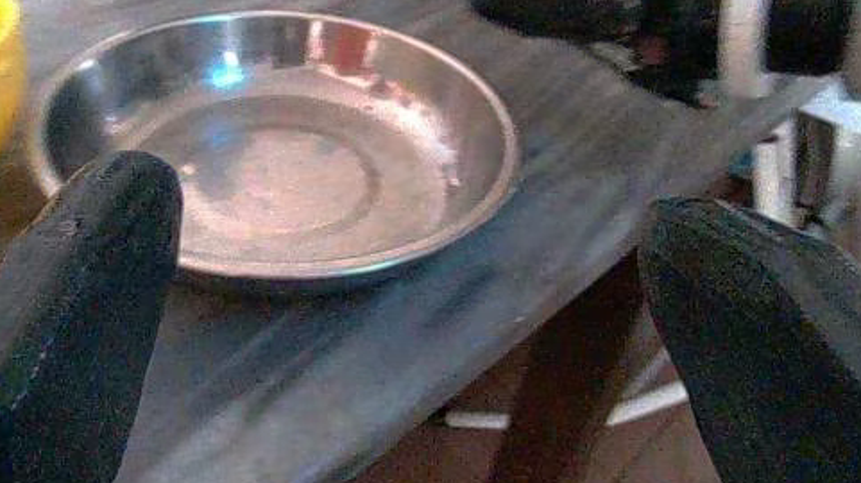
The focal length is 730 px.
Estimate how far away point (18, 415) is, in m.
0.06
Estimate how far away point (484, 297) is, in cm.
23.2
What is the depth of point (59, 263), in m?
0.07
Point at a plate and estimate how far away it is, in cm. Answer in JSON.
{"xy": [276, 142], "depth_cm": 27.9}
